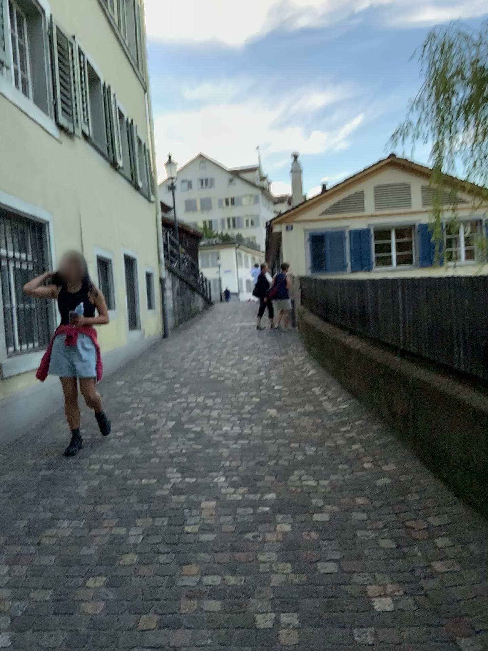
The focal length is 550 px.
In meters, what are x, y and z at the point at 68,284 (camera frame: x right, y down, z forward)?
(-1.45, -0.28, 4.55)

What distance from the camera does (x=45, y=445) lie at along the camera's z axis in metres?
4.63

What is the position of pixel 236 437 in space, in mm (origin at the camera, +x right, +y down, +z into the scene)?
(-58, 1057, 4848)

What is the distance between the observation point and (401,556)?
9.06ft

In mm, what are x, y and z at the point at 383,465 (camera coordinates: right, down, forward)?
(1026, 1069, 3973)

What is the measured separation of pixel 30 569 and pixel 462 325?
2.74m

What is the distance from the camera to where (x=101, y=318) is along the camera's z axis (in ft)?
15.1

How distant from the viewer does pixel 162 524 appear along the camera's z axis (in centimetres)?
318

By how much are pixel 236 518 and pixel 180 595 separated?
2.61 feet

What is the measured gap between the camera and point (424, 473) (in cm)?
375

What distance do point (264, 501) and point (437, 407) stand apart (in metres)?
1.25

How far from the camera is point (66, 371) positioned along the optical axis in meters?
4.41

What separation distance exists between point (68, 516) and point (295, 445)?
1960 millimetres

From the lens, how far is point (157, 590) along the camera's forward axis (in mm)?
2521

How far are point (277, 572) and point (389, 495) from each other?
1115 millimetres

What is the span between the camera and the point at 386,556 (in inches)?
109

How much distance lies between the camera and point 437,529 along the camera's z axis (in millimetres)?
3006
